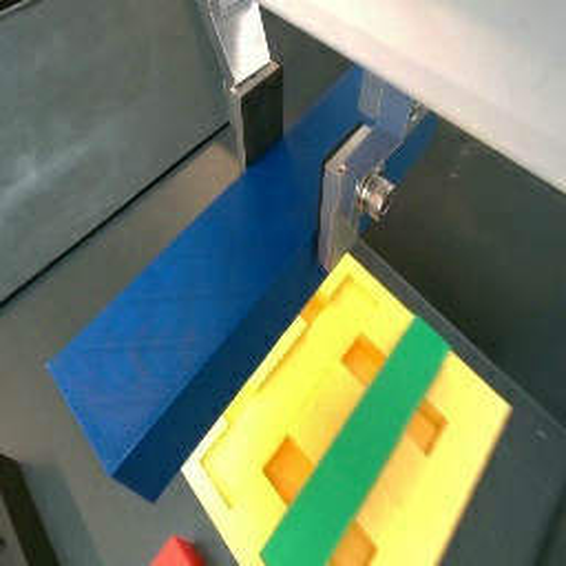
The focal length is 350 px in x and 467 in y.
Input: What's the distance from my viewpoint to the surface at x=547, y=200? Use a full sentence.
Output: The camera's distance to the surface at x=547, y=200 comes out to 28.7 cm.
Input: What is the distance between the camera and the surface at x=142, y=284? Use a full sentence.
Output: The camera's distance to the surface at x=142, y=284 comes out to 11.7 cm.
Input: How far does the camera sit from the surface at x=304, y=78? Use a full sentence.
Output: In camera coordinates, the surface at x=304, y=78 has a depth of 46.5 cm.
